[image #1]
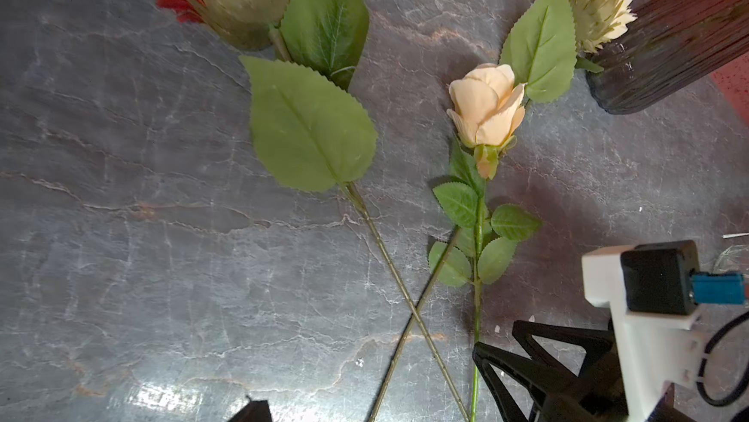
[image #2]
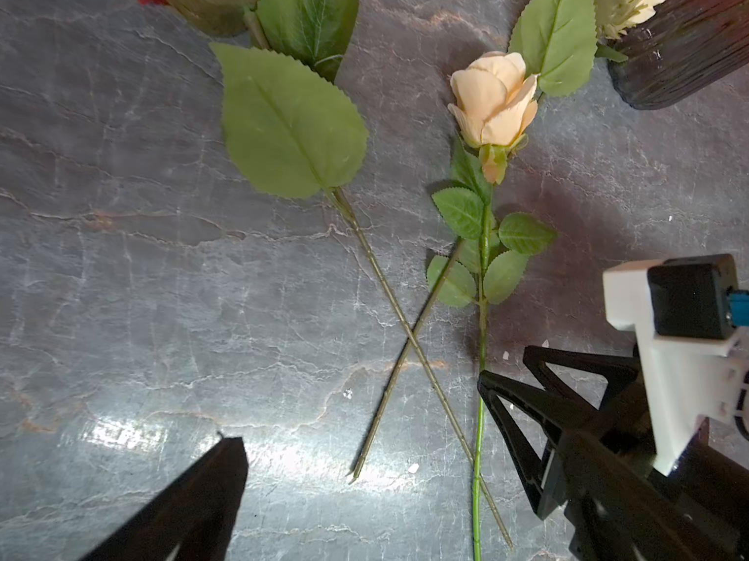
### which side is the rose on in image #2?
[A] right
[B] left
A

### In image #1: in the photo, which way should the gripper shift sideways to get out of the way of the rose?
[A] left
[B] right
A

